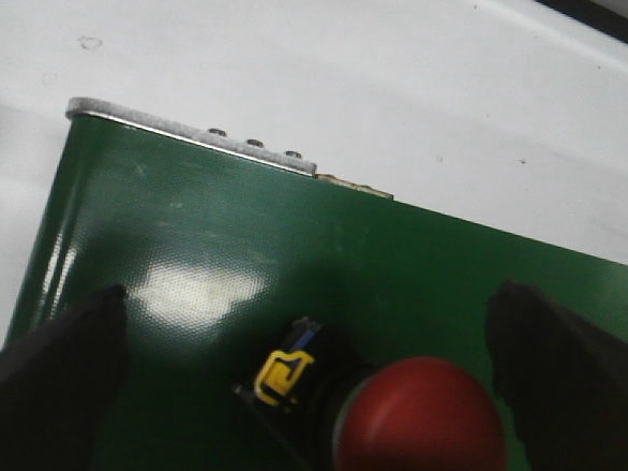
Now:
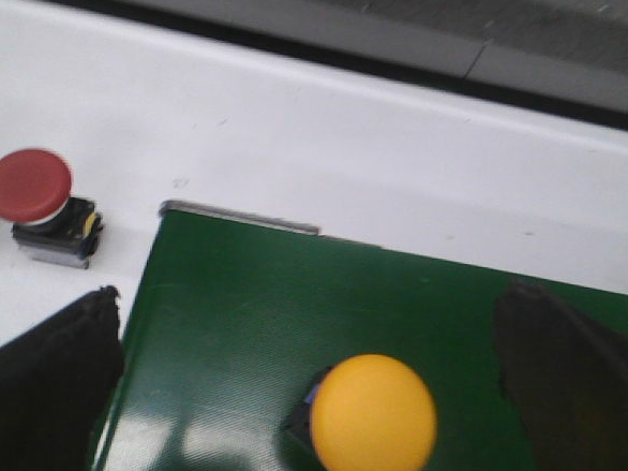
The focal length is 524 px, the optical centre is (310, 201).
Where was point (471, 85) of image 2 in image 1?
out of view
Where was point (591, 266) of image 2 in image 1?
[574, 204]
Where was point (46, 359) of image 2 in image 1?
on the gripper
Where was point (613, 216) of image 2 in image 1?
[605, 148]
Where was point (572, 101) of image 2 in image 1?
[590, 0]
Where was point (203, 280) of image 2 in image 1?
[144, 231]
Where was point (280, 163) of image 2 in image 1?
[238, 33]
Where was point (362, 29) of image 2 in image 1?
out of view
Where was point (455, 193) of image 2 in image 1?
[451, 103]
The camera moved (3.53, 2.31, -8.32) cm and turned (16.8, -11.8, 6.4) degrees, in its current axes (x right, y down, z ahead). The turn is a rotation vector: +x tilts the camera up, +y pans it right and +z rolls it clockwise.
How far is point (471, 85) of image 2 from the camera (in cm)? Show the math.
Same point in image 1: out of view, so can't triangulate
Depth by eye ≈ 39.8 cm
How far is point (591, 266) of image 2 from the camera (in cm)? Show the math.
Same point in image 1: (574, 204)
Lens distortion: small
With the camera's turn undone = (574, 204) rotated by (-16.8, 11.8, -6.4) degrees = (751, 332)
Parallax in x = 751 - 591 = 160 px
Pixels from centre = 751 - 310 = 441 px
Depth = (focal length · move right - pixels from centre · move ahead) / parallax = (524 · 3.53 - 441 · (-8.32)) / 160 = (1849.72 - (-3669.12)) / 160 = 5518.84 / 160 = 34.5 cm
